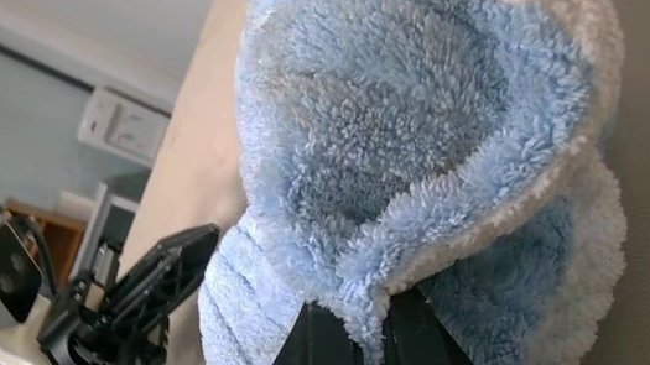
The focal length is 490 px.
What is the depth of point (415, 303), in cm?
7.3
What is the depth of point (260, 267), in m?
0.095
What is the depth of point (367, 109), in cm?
8.9
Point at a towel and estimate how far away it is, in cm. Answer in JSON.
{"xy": [427, 100], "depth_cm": 8.8}
